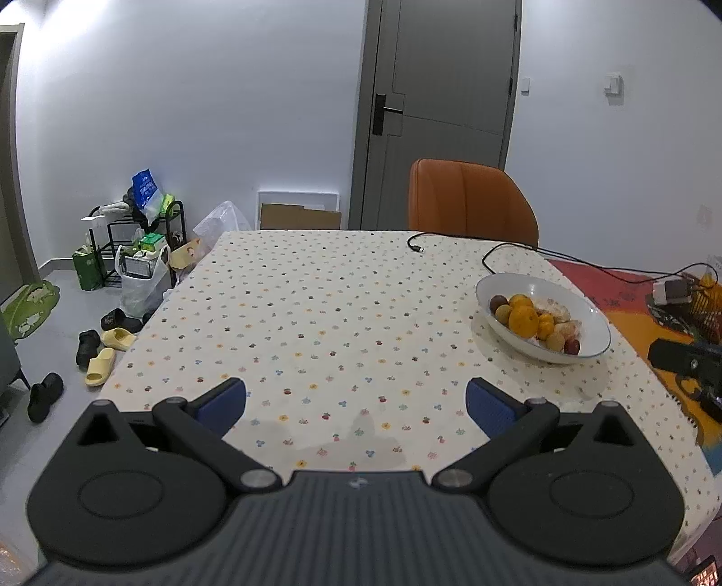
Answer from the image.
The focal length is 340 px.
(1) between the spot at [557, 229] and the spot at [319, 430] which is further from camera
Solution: The spot at [557, 229] is the farther one.
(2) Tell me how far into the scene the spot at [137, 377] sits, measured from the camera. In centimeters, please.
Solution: 29.3 cm, roughly.
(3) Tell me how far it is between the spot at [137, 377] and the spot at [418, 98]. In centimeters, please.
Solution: The distance is about 185.0 cm.
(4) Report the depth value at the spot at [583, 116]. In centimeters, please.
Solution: Around 104.1 cm.
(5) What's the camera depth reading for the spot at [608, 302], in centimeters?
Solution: The depth is 54.9 cm.
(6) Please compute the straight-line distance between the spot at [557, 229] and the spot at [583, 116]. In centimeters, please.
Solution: roughly 55.0 cm
